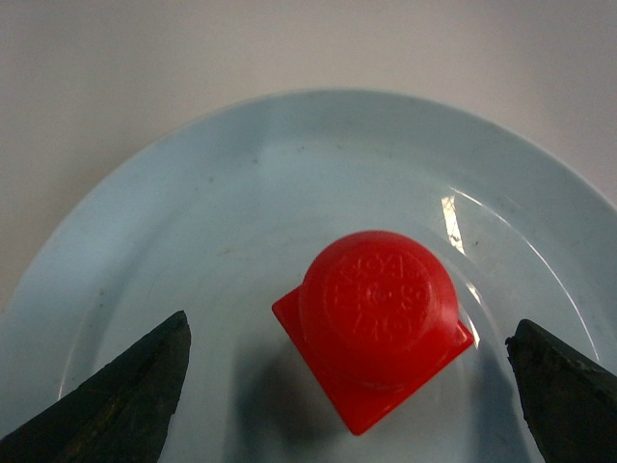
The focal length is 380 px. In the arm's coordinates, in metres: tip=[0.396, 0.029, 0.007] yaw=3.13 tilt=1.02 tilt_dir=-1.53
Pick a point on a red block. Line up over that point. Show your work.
Red block: at (376, 323)
Going straight down, the gripper lands at: (349, 326)
Gap right in the image ≈ 0.005 m
Gap up in the image ≈ -0.007 m
Image right, in the arm's axes = (cos(yaw), sin(yaw)) = (cos(3.13), sin(3.13)) = (-1.000, 0.012)
Image up, in the arm's axes = (-sin(yaw), cos(yaw)) = (-0.012, -1.000)
Move = gap right · image right + gap up · image up = 0.005 · (-1.000, 0.012) + (-0.007) · (-0.012, -1.000) = (-0.005, 0.007) m
New position = tip + move = (0.396, 0.029) + (-0.005, 0.007) = (0.391, 0.036) m
Distance to move = √((-0.005)² + 0.007²) = 0.009 m
Lined up before moving (within 0.02 m)? 0.009 < 0.02, so yes
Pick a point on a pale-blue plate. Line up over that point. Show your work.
Pale-blue plate: at (192, 213)
Going straight down, the gripper lands at: (349, 326)
Gap right in the image ≈ -0.052 m
Gap up in the image ≈ 0.040 m
Image right, in the arm's axes = (cos(yaw), sin(yaw)) = (cos(3.13), sin(3.13)) = (-1.000, 0.012)
Image up, in the arm's axes = (-sin(yaw), cos(yaw)) = (-0.012, -1.000)
Move = gap right · image right + gap up · image up = -0.052 · (-1.000, 0.012) + 0.040 · (-0.012, -1.000) = (0.052, -0.041) m
New position = tip + move = (0.396, 0.029) + (0.052, -0.041) = (0.448, -0.012) m
Distance to move = √(0.052² + (-0.041)²) = 0.066 m
Lined up before moving (within 0.02 m)? 0.066 ≥ 0.02, so no
